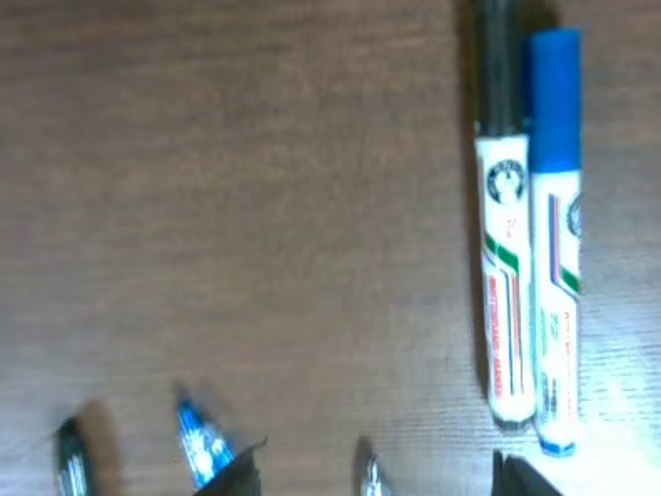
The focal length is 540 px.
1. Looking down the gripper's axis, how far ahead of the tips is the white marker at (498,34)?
approximately 3.5 inches
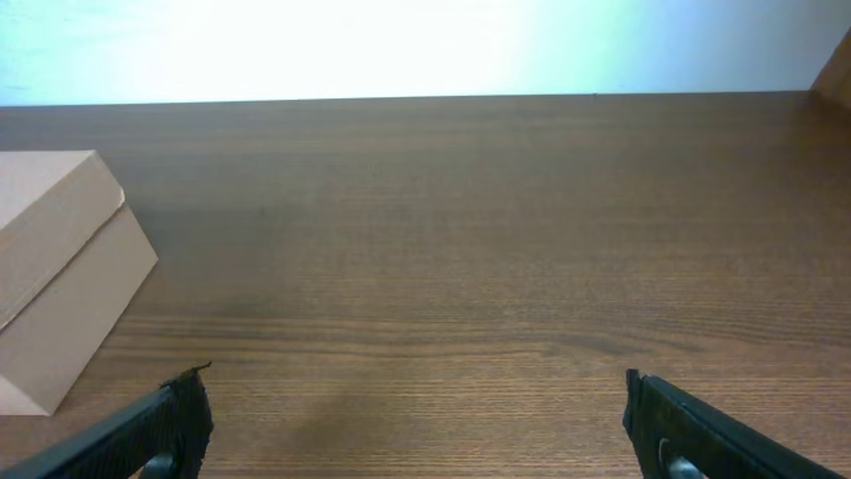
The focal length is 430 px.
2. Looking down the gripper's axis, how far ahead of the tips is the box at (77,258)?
approximately 6.3 inches
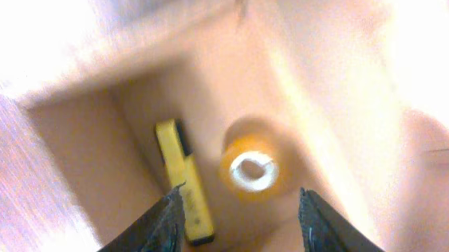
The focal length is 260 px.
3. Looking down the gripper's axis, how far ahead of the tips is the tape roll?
approximately 4.9 inches
